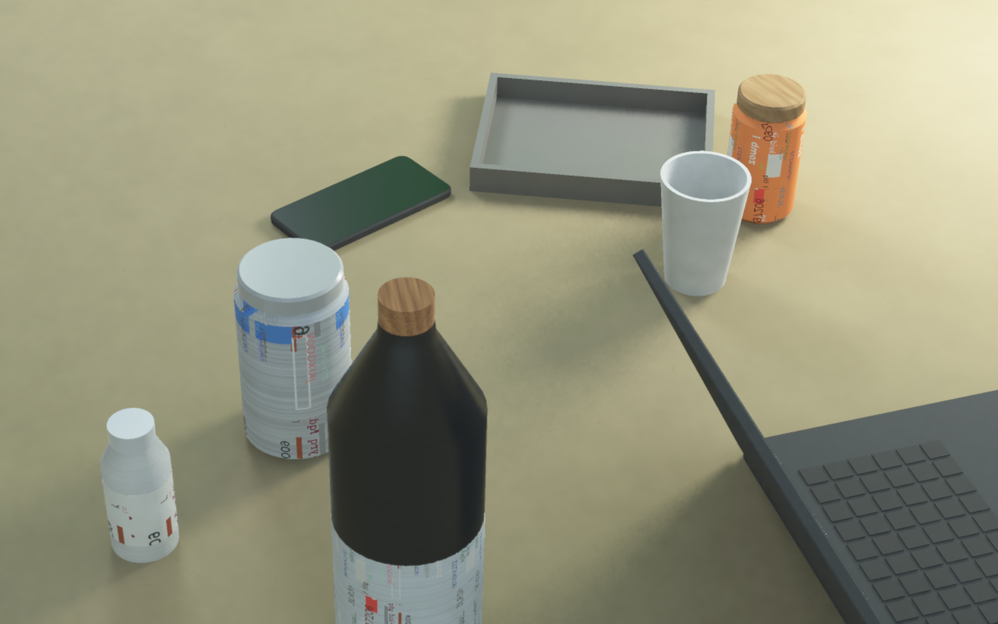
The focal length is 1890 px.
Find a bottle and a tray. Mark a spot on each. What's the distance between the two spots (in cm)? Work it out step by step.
Bottle: pixel (407, 473), depth: about 100.2 cm
Tray: pixel (585, 137), depth: about 167.4 cm
Gap across the image: about 27.1 cm
Depth gap = 167.4 - 100.2 = 67.2 cm
Straight-line distance = sqrt(gap across the image^2 + depth gap^2) = sqrt(27.1^2 + 67.2^2) = 72.5 cm
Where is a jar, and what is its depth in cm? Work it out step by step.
Position in the image: (769, 143)
Edges: (753, 222), (775, 74)
Apparent size = sqrt((775 - 753)^2 + (222 - 74)^2) = 150 px
Actual size: about 12.3 cm
Distance from the camera = focal length * actual size / apparent size = 1890 * 12.3 / 150 = 155.0 cm
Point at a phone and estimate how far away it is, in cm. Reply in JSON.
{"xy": [362, 203], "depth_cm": 157.6}
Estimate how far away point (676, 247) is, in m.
1.48
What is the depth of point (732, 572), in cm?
126.3
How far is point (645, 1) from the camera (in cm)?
187.9
